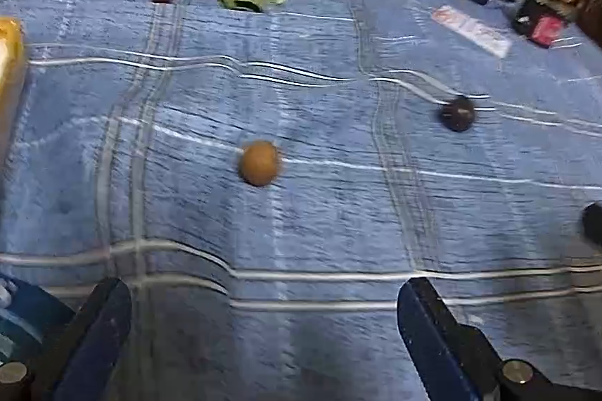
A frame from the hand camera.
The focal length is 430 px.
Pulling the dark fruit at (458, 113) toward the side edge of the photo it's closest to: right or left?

right

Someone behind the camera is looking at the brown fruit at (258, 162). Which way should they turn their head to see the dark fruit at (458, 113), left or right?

right

